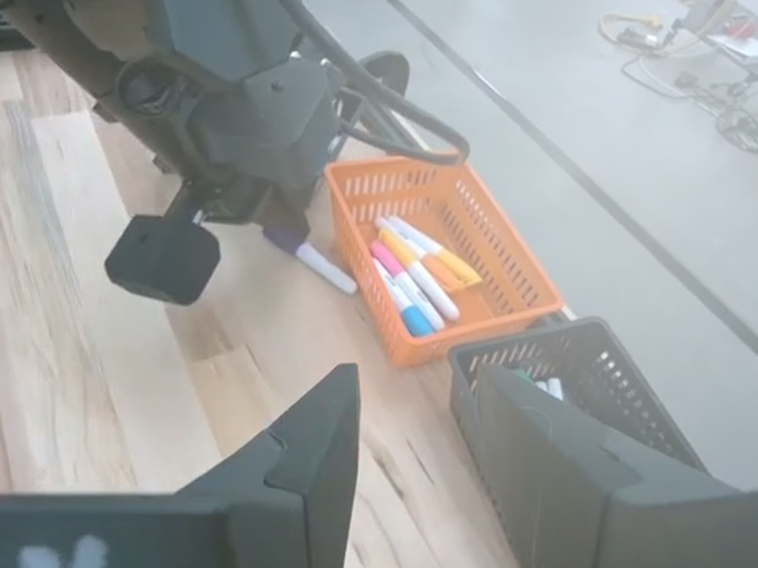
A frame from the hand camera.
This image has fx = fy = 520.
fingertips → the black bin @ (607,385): 25.8 centimeters
